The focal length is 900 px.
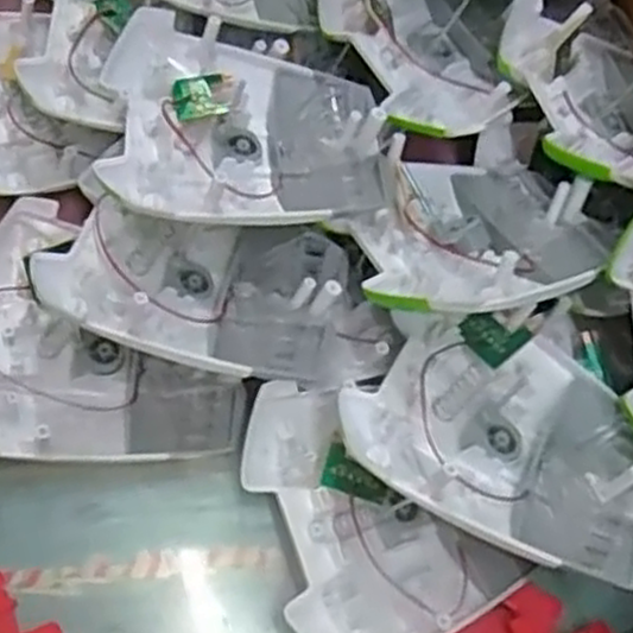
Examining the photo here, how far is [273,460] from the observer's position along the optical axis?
333 millimetres

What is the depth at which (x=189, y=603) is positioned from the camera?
32.7cm

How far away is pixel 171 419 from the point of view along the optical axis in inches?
13.36

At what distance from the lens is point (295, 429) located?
0.337 meters

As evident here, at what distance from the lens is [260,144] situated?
352 millimetres

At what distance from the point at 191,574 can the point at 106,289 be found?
106 mm

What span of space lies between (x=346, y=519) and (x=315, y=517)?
1.5 cm

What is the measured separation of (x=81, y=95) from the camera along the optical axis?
0.348 m

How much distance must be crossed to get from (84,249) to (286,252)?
0.262 ft

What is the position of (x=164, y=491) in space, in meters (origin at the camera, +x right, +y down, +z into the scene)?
(-0.057, 0.064, 0.338)

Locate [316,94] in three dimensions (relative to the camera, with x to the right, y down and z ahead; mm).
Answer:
(0, -91, 364)

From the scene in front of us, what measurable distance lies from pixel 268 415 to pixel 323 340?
1.34 inches

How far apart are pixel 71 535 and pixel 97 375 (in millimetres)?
58

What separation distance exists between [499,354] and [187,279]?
0.120 metres

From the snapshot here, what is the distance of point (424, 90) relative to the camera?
0.382 metres

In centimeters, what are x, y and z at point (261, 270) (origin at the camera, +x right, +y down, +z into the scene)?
(-2.2, -1.8, 34.6)

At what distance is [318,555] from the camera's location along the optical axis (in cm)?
32.5

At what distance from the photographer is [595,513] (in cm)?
32.3
